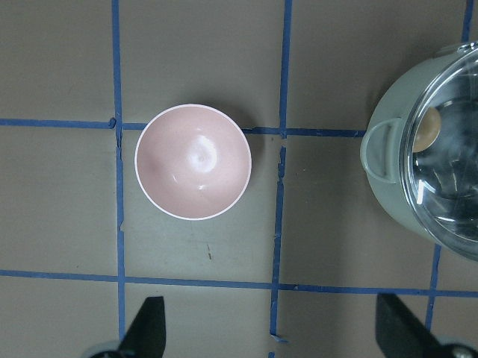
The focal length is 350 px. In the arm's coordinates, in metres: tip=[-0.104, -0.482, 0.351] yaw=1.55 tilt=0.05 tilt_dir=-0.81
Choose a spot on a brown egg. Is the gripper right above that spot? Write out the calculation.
Brown egg: pixel (430, 124)
Spot straight below the gripper: (258, 184)
Gap right in the picture ≈ 0.208 m
Gap up in the picture ≈ 0.084 m
Picture right, in the arm's axes = (cos(yaw), sin(yaw)) = (cos(1.55), sin(1.55)) = (0.021, 1.000)
Picture up, in the arm's axes = (-sin(yaw), cos(yaw)) = (-1.000, 0.021)
Move = gap right · picture right + gap up · picture up = 0.208 · (0.021, 1.000) + 0.084 · (-1.000, 0.021) = (-0.080, 0.210) m
Target = tip + move = (-0.104, -0.482) + (-0.080, 0.210) = (-0.184, -0.272) m
Length of the move = √((-0.080)² + 0.210²) = 0.225 m
Lined up (within 0.02 m)? 0.225 ≥ 0.02, so no
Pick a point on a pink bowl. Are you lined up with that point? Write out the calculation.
Pink bowl: pixel (193, 163)
Spot straight below the gripper: (258, 184)
Gap right in the picture ≈ -0.095 m
Gap up in the picture ≈ 0.033 m
Picture right, in the arm's axes = (cos(yaw), sin(yaw)) = (cos(1.55), sin(1.55)) = (0.021, 1.000)
Picture up, in the arm's axes = (-sin(yaw), cos(yaw)) = (-1.000, 0.021)
Move = gap right · picture right + gap up · picture up = -0.095 · (0.021, 1.000) + 0.033 · (-1.000, 0.021) = (-0.035, -0.094) m
Target = tip + move = (-0.104, -0.482) + (-0.035, -0.094) = (-0.139, -0.576) m
Length of the move = √((-0.035)² + (-0.094)²) = 0.100 m
Lined up (within 0.02 m)? 0.100 ≥ 0.02, so no
